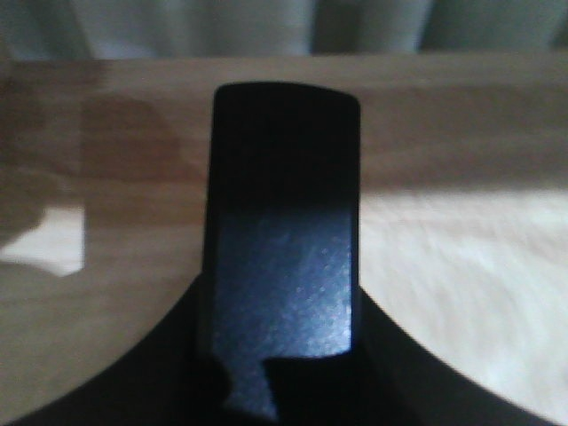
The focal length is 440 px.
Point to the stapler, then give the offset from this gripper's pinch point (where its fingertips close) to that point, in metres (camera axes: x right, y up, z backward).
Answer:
[284, 204], offset (0.002, 0.029, 0.033)

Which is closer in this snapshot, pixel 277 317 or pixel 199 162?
pixel 277 317

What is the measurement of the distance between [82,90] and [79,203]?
0.056 meters

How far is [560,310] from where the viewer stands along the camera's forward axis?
16.4 cm

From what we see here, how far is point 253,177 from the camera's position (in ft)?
0.289

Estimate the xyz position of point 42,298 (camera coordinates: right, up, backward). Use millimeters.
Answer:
(-79, -35, -154)

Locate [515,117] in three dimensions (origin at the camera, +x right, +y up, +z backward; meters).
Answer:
(0.111, 0.036, -0.202)

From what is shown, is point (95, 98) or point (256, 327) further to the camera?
point (95, 98)

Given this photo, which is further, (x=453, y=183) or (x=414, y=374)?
(x=453, y=183)

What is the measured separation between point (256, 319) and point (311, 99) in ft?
0.154

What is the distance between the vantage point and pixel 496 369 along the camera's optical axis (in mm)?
154

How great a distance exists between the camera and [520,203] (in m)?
0.181

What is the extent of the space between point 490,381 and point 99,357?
0.433 ft

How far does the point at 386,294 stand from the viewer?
0.161 m

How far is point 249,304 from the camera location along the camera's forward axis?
0.248ft

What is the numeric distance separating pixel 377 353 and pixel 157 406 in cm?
3.6

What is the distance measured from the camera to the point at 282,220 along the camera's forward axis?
8.7 cm

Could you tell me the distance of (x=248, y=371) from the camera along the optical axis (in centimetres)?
7.1
